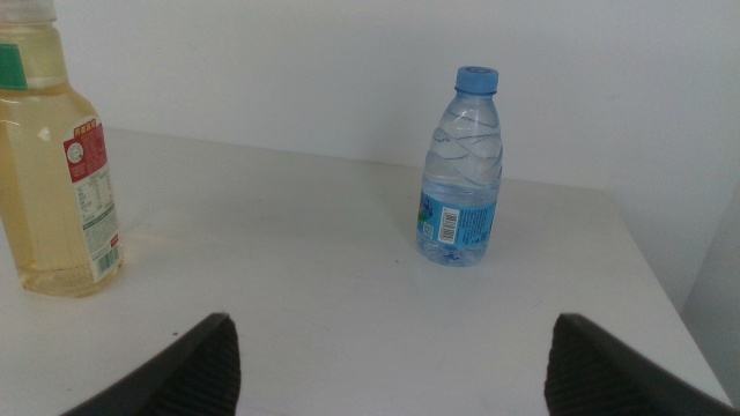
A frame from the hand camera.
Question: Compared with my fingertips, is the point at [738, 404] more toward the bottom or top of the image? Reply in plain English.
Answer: The point at [738, 404] is nearer the bottom of the image than the fingertips.

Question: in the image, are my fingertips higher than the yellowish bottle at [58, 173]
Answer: No.

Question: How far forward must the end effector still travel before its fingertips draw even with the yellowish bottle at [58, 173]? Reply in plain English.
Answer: 22.1 cm along the approach axis.

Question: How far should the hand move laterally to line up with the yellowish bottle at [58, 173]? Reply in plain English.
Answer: Close to 20.6 cm left.

